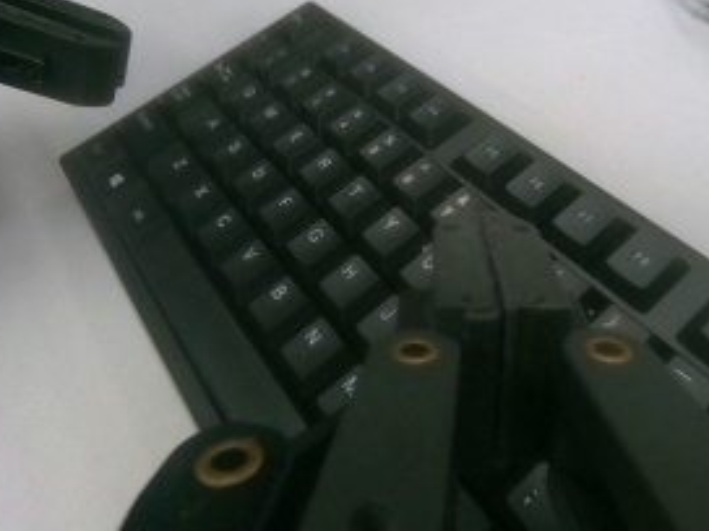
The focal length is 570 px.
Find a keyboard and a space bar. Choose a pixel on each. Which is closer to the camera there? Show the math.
Keyboard: at (267, 188), depth ≈ 18.7 cm
Space bar: at (241, 383), depth ≈ 14.9 cm
Compare the depths: 14.9 < 18.7
Answer: space bar
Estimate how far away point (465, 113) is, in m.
0.192
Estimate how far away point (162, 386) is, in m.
0.172
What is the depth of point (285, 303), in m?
0.159
